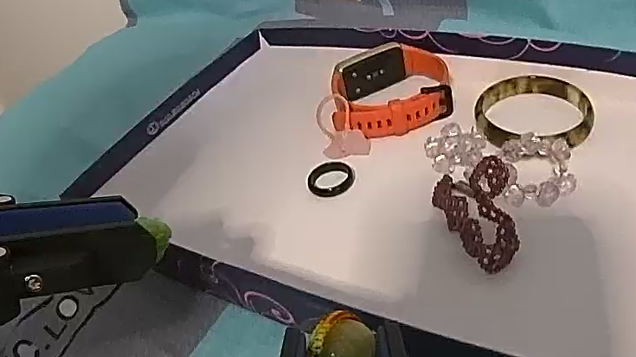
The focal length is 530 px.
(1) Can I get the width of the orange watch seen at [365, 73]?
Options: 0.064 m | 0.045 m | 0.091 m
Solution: 0.064 m
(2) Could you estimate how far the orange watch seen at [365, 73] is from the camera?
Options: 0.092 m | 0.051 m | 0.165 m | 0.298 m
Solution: 0.298 m
